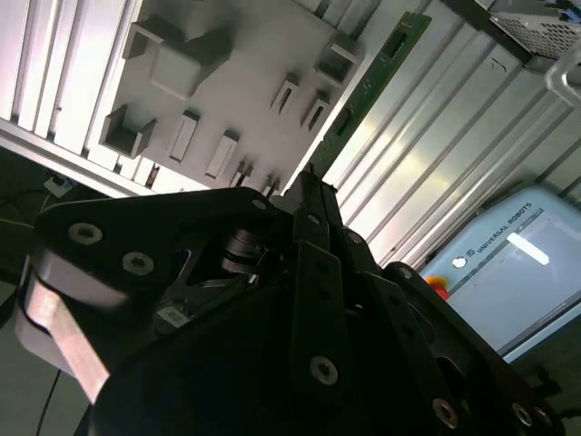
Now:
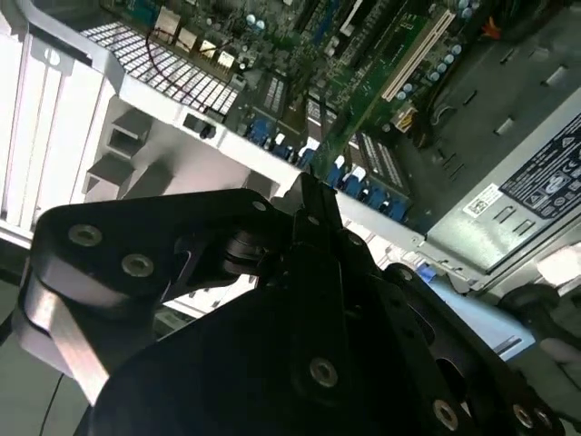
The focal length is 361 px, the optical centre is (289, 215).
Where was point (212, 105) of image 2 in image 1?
out of view
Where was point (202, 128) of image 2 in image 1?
out of view
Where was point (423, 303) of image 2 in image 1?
on the gripper
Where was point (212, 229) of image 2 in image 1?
on the gripper
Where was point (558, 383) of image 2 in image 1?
out of view
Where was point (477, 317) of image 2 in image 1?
out of view
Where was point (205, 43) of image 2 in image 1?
out of view
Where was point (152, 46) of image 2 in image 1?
out of view
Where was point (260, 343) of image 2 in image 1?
on the gripper
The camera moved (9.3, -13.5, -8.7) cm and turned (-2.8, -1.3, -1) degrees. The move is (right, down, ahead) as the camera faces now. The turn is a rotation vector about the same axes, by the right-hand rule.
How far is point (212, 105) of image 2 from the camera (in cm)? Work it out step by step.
In image 1: out of view, so can't triangulate
Depth ≈ 26.9 cm
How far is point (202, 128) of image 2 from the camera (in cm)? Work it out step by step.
In image 1: out of view, so can't triangulate
Depth ≈ 22.0 cm
